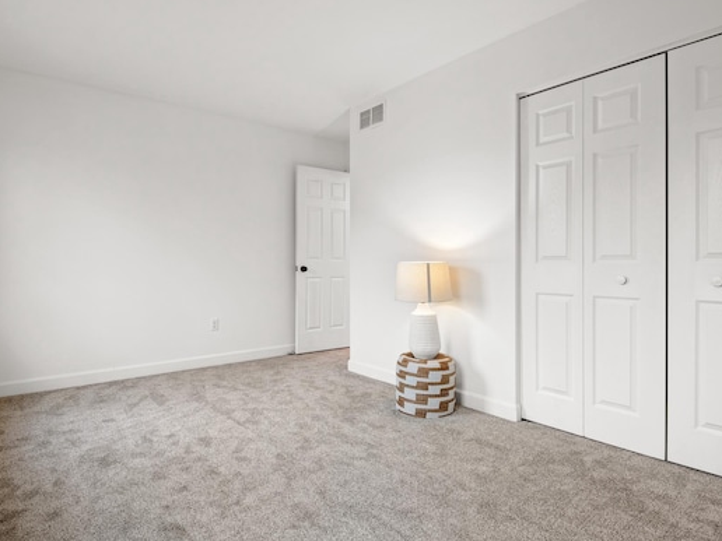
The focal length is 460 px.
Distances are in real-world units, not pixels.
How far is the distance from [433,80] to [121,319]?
10.5 feet

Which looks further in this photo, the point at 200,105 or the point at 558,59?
the point at 200,105

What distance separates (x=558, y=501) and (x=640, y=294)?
3.82 ft

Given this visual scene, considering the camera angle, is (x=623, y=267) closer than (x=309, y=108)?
Yes

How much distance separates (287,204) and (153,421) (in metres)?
2.72

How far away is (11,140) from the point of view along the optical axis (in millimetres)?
3240

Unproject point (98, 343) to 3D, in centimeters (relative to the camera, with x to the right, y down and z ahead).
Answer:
(-219, 61, 365)

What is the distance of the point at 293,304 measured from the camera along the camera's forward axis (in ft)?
16.1

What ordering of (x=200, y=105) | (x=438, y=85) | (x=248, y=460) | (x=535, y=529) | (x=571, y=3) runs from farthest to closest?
1. (x=200, y=105)
2. (x=438, y=85)
3. (x=571, y=3)
4. (x=248, y=460)
5. (x=535, y=529)

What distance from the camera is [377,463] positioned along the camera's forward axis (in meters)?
2.26

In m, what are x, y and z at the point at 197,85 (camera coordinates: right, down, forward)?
(-1.34, -1.52, 3.65)

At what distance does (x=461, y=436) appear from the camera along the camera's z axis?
2643mm

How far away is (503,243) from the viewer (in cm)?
302

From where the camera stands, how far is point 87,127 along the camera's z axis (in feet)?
11.7

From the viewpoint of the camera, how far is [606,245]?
260 cm

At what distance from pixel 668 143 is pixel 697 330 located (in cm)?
92

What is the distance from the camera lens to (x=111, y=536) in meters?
1.58

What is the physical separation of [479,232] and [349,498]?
1937 millimetres

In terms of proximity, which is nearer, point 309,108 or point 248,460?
point 248,460

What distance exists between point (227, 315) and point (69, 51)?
8.27 ft

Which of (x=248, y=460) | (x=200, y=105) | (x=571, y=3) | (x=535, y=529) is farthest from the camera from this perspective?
(x=200, y=105)

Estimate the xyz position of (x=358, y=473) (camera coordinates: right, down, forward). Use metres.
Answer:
(-0.01, 0.95, 2.14)

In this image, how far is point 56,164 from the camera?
11.2 ft
